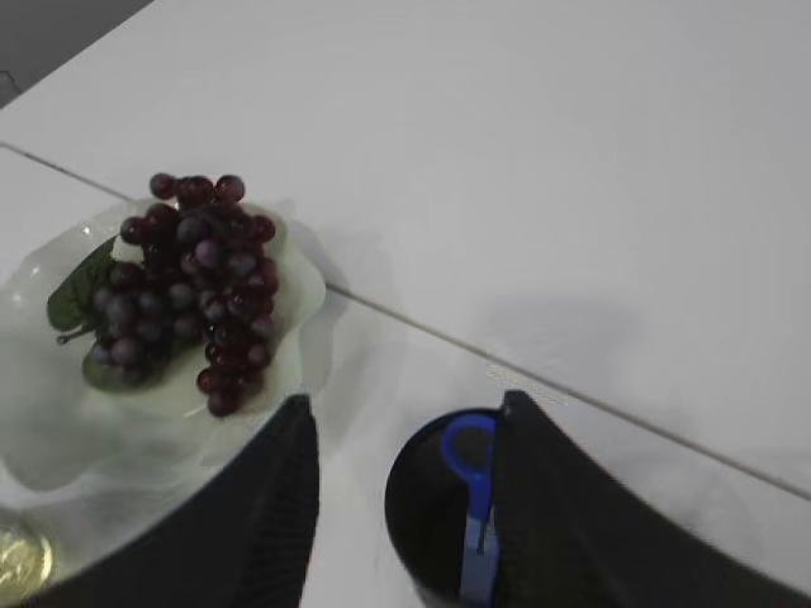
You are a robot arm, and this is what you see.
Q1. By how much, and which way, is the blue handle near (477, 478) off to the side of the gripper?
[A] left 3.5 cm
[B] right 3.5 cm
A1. B

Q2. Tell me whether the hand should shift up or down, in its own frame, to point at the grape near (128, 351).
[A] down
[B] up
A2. A

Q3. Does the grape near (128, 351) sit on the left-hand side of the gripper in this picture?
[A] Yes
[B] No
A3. A

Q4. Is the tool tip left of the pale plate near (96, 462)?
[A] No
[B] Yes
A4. A

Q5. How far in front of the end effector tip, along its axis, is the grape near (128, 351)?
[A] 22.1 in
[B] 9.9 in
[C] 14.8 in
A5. B

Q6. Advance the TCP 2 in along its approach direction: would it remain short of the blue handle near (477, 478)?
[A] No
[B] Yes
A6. B

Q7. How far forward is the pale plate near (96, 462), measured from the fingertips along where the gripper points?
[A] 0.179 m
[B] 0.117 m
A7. A

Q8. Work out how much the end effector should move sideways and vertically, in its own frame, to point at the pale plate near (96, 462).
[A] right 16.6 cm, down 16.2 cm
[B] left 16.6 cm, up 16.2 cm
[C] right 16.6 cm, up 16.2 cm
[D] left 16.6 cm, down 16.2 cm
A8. D

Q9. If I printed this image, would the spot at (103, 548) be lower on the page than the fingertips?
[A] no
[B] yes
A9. B

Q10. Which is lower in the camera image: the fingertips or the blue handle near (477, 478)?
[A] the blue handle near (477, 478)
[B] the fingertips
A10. A

